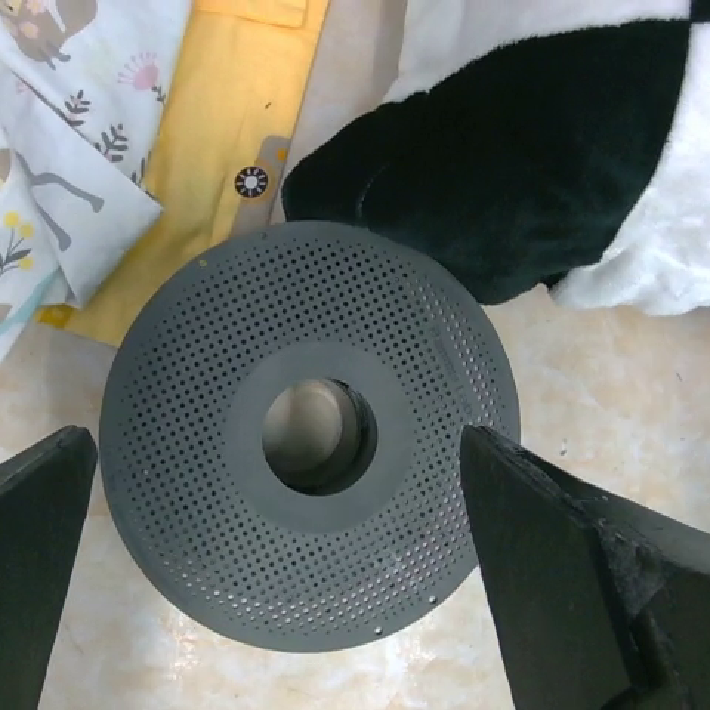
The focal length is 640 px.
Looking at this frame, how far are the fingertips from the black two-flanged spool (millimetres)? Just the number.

168

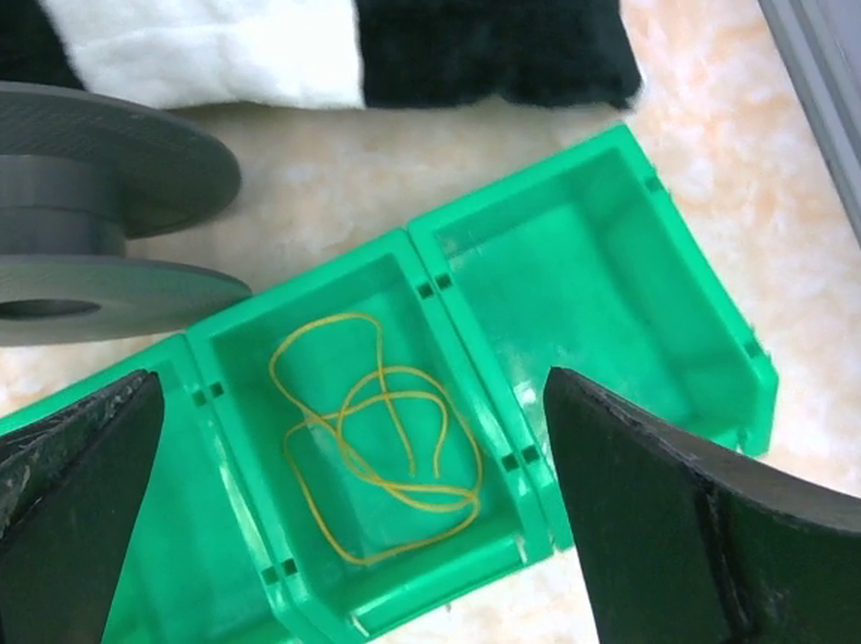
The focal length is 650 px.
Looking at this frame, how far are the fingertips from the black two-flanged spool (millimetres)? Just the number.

208

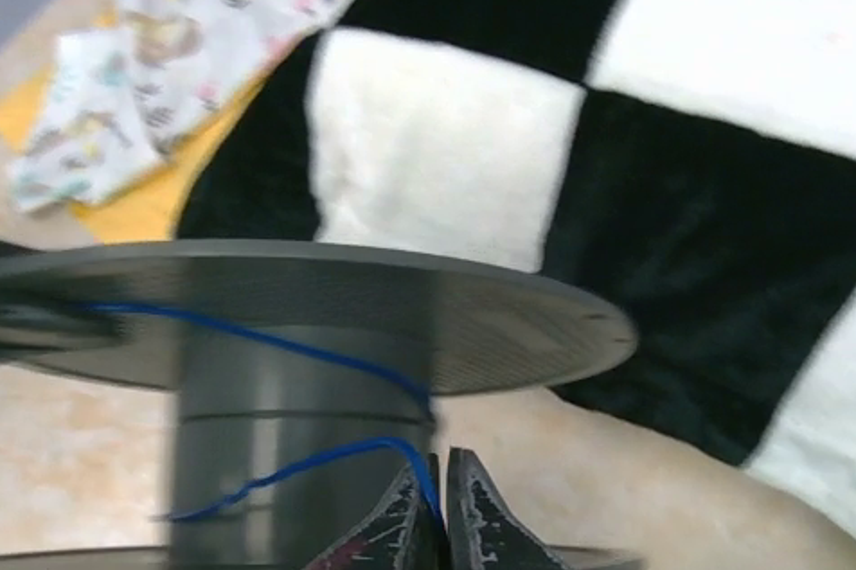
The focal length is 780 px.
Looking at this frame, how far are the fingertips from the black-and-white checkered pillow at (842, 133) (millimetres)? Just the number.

245

